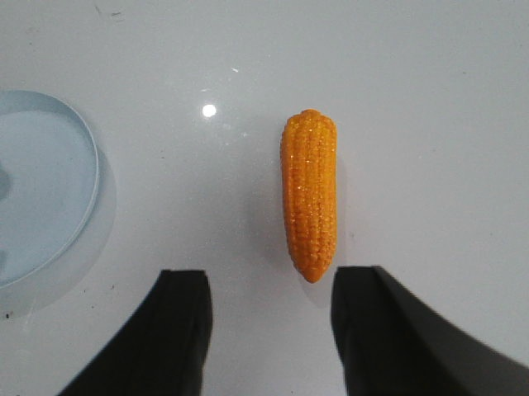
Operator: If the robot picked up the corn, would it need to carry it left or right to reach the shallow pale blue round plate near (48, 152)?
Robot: Left.
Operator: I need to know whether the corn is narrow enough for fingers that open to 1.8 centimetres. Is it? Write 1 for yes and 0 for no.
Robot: 0
